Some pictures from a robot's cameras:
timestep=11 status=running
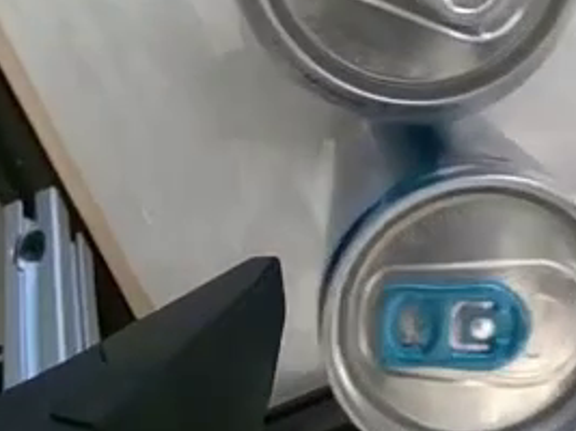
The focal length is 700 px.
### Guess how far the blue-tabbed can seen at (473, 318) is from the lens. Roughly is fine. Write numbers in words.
Twelve centimetres.

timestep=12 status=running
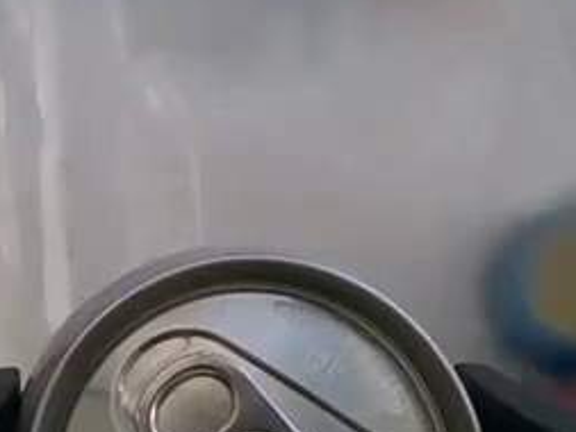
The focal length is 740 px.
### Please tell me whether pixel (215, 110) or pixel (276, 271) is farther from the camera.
Pixel (215, 110).

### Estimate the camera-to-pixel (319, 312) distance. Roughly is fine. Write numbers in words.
Nine centimetres.

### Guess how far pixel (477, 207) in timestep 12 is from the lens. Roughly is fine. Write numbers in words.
Thirty-two centimetres.

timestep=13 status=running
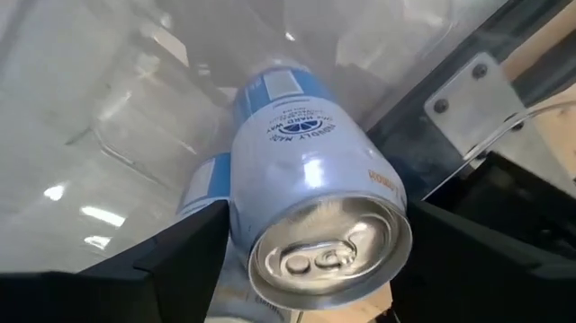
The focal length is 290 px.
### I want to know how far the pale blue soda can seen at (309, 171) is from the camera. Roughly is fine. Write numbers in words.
Nine centimetres.

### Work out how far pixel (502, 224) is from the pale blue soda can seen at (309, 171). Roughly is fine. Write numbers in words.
Seven centimetres.

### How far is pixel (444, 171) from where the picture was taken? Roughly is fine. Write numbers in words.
Fifteen centimetres.

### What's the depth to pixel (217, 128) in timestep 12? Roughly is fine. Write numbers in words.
Thirty-one centimetres.

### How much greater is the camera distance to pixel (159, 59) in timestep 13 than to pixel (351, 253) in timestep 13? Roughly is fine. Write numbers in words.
Nine centimetres.

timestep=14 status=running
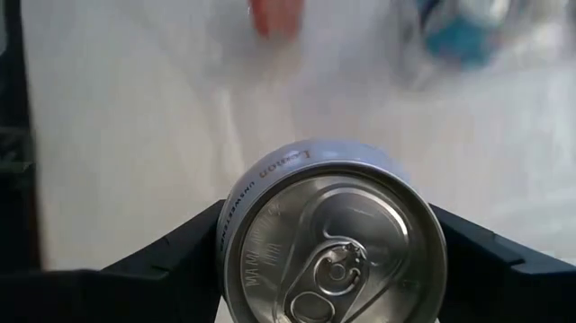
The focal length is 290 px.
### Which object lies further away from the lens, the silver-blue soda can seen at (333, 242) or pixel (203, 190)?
Pixel (203, 190).

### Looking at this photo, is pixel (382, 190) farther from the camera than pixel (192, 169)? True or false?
False.

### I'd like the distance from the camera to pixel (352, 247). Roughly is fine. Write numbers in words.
Seven centimetres.

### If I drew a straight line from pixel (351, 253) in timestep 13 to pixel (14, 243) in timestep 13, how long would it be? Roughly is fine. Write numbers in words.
Twenty-eight centimetres.

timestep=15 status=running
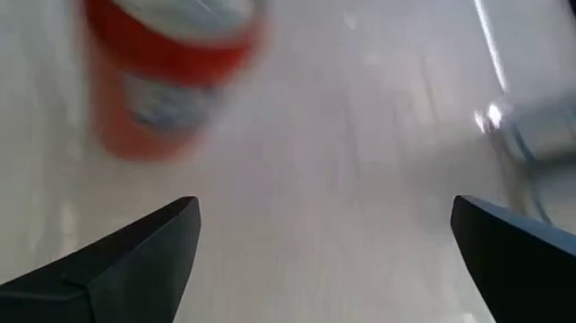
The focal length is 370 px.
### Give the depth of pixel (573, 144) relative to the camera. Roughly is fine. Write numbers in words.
Twenty-nine centimetres.

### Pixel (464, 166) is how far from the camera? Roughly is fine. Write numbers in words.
Thirty-two centimetres.

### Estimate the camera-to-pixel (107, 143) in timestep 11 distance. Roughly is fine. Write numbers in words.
Twenty-five centimetres.

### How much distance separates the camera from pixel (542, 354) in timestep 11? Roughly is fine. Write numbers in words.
Twelve centimetres.

